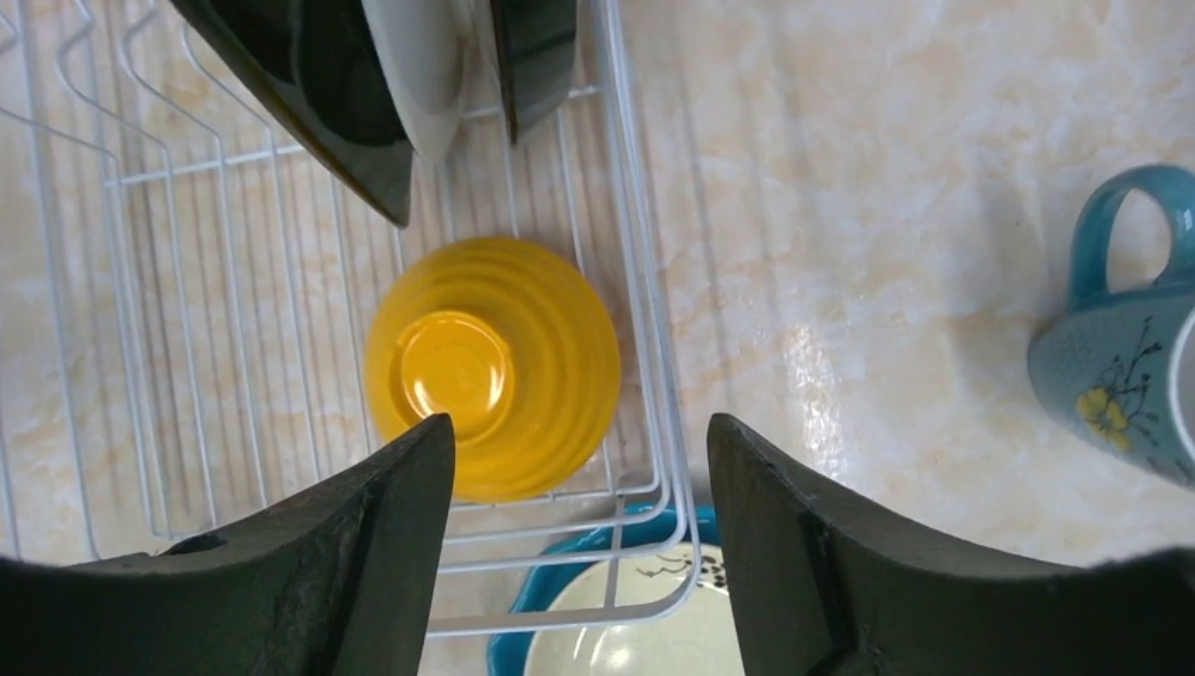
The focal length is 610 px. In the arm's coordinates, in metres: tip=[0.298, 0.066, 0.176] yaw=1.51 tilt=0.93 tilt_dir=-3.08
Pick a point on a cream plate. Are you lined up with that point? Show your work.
Cream plate: pixel (682, 644)
Going straight down, the gripper lands at: (636, 400)
Offset right in the image: about 0.024 m
Offset up in the image: about -0.118 m
Image right, in the arm's axes = (cos(yaw), sin(yaw)) = (cos(1.51), sin(1.51)) = (0.061, 0.998)
Image up, in the arm's axes = (-sin(yaw), cos(yaw)) = (-0.998, 0.061)
Move = offset right * image right + offset up * image up = 0.024 * (0.061, 0.998) + (-0.118) * (-0.998, 0.061) = (0.119, 0.017) m
Target = tip + move = (0.298, 0.066) + (0.119, 0.017) = (0.417, 0.083) m
Length of the move = sqrt(0.119^2 + 0.017^2) = 0.120 m
Lined up (within 0.02 m)? 0.120 >= 0.02, so no
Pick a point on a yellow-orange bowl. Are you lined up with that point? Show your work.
Yellow-orange bowl: pixel (491, 345)
Going straight down, the gripper lands at: (636, 400)
Offset right in the image: about -0.051 m
Offset up in the image: about 0.024 m
Image right, in the arm's axes = (cos(yaw), sin(yaw)) = (cos(1.51), sin(1.51)) = (0.061, 0.998)
Image up, in the arm's axes = (-sin(yaw), cos(yaw)) = (-0.998, 0.061)
Move = offset right * image right + offset up * image up = -0.051 * (0.061, 0.998) + 0.024 * (-0.998, 0.061) = (-0.027, -0.049) m
Target = tip + move = (0.298, 0.066) + (-0.027, -0.049) = (0.271, 0.017) m
Length of the move = sqrt((-0.027)^2 + (-0.049)^2) = 0.056 m
Lined up (within 0.02 m)? 0.056 >= 0.02, so no
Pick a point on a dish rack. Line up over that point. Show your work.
Dish rack: pixel (200, 266)
Going straight down, the gripper lands at: (636, 400)
Offset right in the image: about -0.247 m
Offset up in the image: about 0.072 m
Image right, in the arm's axes = (cos(yaw), sin(yaw)) = (cos(1.51), sin(1.51)) = (0.061, 0.998)
Image up, in the arm's axes = (-sin(yaw), cos(yaw)) = (-0.998, 0.061)
Move = offset right * image right + offset up * image up = -0.247 * (0.061, 0.998) + 0.072 * (-0.998, 0.061) = (-0.087, -0.242) m
Target = tip + move = (0.298, 0.066) + (-0.087, -0.242) = (0.211, -0.176) m
Length of the move = sqrt((-0.087)^2 + (-0.242)^2) = 0.257 m
Already lined up (within 0.02 m)? 0.257 >= 0.02, so no
